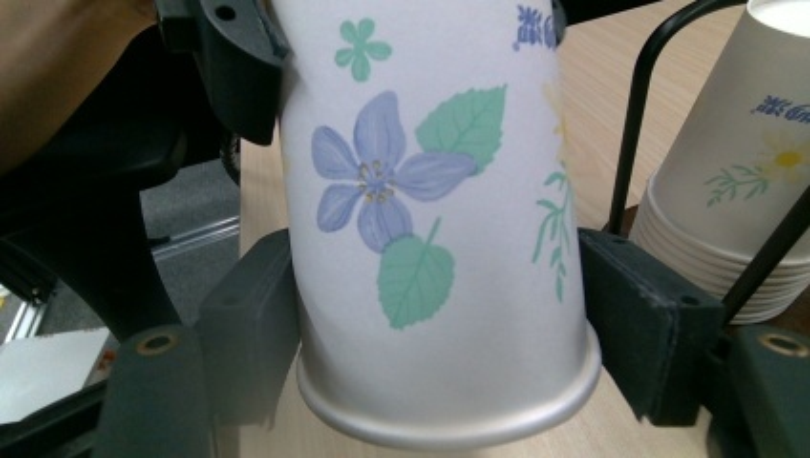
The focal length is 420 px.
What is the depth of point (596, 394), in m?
0.187
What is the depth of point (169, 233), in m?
1.395
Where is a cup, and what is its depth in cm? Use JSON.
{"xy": [447, 361], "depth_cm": 5.8}
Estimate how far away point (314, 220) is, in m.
0.061
